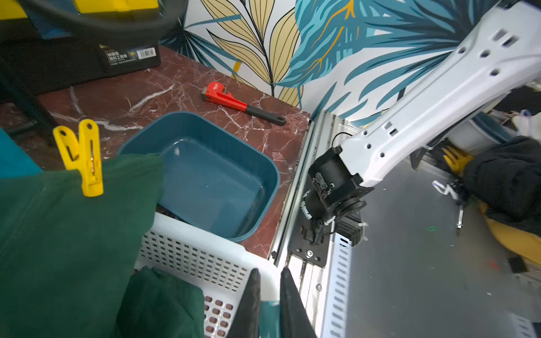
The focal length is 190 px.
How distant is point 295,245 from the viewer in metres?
0.340

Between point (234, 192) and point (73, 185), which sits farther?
point (234, 192)

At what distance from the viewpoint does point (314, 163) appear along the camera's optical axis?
293mm

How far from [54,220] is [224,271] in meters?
0.167

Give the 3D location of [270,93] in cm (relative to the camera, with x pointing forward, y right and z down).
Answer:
(60.8, 0.3, -22.4)

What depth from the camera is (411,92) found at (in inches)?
8.45

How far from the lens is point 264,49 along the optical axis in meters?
0.513

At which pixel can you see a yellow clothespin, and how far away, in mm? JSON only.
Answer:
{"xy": [83, 158], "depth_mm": 143}

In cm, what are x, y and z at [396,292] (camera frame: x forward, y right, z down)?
(33.9, 22.6, 20.9)

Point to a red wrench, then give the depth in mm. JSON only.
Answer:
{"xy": [231, 99], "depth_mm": 489}

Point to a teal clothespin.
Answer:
(270, 317)

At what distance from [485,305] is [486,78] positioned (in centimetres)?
43.5

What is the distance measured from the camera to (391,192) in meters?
0.464

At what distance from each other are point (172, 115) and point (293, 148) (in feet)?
0.893

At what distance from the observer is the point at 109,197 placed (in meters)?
0.163

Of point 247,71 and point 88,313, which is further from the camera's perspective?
point 247,71

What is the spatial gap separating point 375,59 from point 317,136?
0.213 metres

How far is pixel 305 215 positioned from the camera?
37.0 cm

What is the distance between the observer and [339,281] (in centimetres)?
32.9

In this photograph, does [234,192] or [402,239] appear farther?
[402,239]
